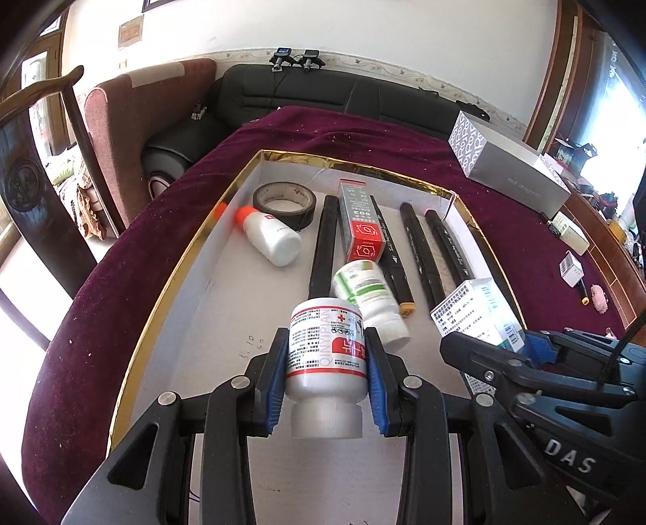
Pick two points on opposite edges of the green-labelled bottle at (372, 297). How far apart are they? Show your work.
Physical size ≈ 6.1 cm
Edges: (343, 265), (409, 338)
Size in pixels = √((409 - 343)² + (338 - 265)²) = 98 px
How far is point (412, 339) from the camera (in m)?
0.16
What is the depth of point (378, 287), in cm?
14.4
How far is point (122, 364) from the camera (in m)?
0.11
